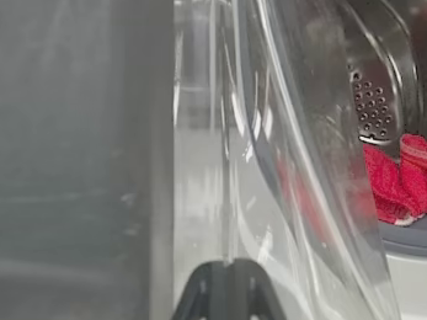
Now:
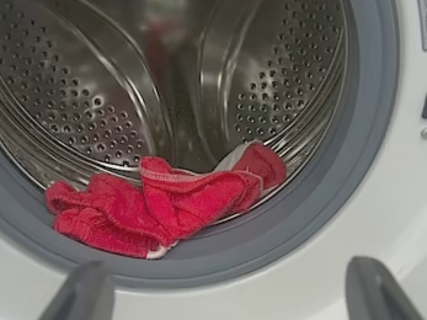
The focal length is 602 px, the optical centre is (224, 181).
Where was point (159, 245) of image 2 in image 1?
[407, 215]
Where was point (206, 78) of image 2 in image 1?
out of view
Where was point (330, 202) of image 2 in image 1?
out of view
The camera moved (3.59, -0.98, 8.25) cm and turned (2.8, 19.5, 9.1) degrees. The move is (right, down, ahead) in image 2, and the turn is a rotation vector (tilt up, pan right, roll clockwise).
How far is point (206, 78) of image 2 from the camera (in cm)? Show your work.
In image 1: out of view, so can't triangulate
Depth by eye: about 78.5 cm
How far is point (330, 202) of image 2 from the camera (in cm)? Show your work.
In image 1: out of view, so can't triangulate
Depth by eye: about 46.4 cm
